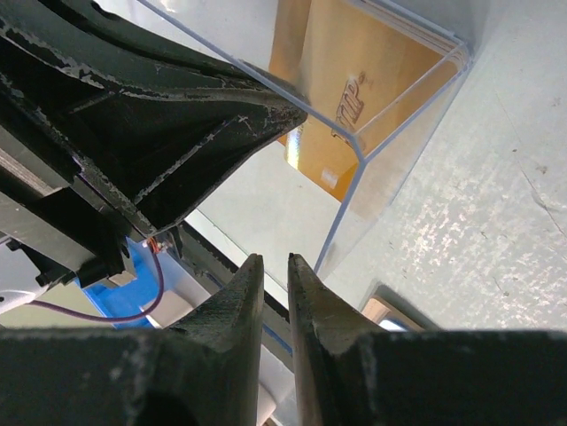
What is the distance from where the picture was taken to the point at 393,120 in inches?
5.36

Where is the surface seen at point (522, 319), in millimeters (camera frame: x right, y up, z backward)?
(104, -46, -167)

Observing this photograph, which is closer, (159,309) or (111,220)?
(111,220)

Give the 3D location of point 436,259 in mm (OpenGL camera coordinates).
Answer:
(72, -22, -182)

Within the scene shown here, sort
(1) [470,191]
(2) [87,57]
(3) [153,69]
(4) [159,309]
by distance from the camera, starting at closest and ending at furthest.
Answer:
1. (2) [87,57]
2. (3) [153,69]
3. (1) [470,191]
4. (4) [159,309]

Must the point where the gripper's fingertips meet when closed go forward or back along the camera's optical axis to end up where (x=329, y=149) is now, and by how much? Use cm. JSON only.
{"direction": "forward", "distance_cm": 2.6}

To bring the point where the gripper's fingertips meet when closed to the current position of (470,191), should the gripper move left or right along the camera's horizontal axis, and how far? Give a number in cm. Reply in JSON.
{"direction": "right", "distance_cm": 7.5}

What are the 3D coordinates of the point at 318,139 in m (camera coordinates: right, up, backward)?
(0.016, 0.034, -0.176)

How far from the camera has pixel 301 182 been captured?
21.9 cm

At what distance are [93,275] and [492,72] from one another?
0.14m

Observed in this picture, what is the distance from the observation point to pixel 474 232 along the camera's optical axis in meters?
0.16

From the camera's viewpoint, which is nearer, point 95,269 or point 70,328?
point 70,328

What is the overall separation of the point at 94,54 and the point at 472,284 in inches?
6.80

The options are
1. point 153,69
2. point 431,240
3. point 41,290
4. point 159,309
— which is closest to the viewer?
point 153,69

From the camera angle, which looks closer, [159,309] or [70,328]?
[70,328]

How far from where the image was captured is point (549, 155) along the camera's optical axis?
119 millimetres

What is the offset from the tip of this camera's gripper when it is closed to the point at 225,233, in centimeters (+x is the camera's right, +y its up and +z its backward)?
(-5.1, -0.2, -20.4)

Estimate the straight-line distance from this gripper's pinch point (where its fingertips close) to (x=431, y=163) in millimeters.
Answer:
72

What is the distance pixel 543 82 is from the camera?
10.9 cm

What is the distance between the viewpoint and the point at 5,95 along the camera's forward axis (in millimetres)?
82

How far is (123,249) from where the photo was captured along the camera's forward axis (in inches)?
5.29

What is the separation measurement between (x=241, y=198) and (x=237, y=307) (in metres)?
0.20

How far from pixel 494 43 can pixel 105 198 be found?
125mm

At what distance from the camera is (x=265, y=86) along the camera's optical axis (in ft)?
0.49

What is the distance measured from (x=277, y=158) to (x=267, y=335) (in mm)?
271

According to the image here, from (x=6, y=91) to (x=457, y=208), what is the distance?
0.15 meters

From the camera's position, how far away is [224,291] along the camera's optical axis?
0.329 ft
